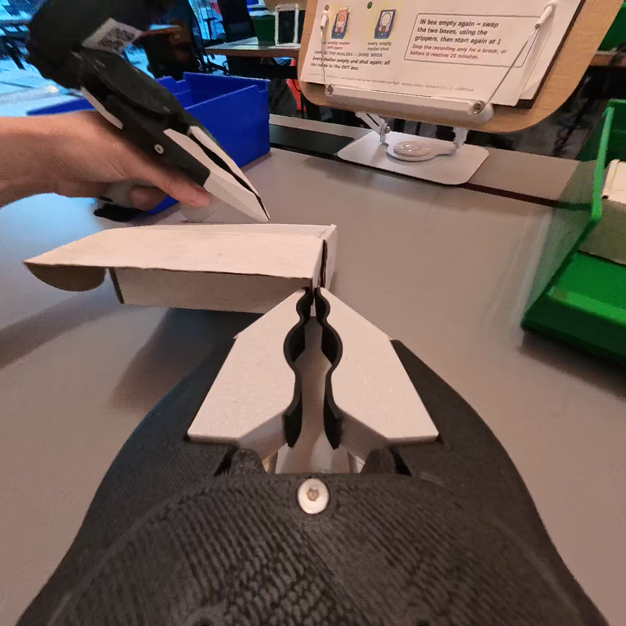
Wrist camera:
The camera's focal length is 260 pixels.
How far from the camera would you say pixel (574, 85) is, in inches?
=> approx. 10.3 inches
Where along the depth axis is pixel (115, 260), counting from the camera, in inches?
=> approx. 5.6 inches
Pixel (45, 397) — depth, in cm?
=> approx. 20.2 centimetres
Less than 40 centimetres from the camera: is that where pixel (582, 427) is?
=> yes
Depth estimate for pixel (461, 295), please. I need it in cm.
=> approx. 25.4 centimetres
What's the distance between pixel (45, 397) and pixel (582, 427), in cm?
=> approx. 38.7 centimetres
